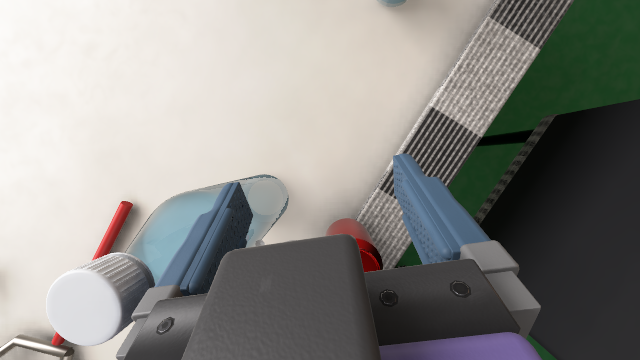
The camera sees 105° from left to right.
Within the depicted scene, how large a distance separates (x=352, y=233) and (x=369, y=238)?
0.92 inches

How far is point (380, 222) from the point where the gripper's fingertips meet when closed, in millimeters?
222

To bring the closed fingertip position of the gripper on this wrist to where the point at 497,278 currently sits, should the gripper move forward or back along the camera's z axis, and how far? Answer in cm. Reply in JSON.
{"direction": "back", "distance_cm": 8.5}

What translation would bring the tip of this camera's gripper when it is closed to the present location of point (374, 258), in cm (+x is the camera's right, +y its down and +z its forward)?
(5.7, 7.6, 9.7)

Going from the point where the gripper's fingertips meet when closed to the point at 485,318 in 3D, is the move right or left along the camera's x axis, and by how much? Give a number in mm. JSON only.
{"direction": "right", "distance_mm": 38}

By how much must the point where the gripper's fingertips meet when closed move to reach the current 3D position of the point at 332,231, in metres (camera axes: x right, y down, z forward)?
(0.017, 0.063, 0.165)

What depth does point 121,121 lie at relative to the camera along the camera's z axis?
374 millimetres

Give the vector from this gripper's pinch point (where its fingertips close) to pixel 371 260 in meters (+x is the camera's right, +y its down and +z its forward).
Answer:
(0.055, 0.079, 0.100)

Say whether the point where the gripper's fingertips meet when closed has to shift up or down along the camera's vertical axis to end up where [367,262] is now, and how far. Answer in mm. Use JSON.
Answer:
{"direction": "down", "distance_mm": 81}

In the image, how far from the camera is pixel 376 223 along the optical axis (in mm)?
355

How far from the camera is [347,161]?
14.44 inches

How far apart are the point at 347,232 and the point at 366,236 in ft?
0.075

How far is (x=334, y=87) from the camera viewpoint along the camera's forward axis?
359 millimetres

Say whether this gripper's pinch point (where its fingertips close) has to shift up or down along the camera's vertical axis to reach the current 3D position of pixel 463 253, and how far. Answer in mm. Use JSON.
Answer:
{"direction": "down", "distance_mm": 20}

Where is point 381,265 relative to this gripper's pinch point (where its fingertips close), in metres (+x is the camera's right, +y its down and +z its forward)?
(0.067, 0.087, 0.108)

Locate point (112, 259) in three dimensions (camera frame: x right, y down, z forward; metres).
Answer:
(-0.089, 0.034, 0.107)

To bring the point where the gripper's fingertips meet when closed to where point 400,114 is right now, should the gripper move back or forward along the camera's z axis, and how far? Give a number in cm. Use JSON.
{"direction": "forward", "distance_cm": 20.0}

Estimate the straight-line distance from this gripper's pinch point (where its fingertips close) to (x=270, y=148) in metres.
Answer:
0.229

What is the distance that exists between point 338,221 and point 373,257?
0.104m

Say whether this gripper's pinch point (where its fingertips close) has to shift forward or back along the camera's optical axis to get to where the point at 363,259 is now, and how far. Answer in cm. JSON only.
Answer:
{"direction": "forward", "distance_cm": 10.0}
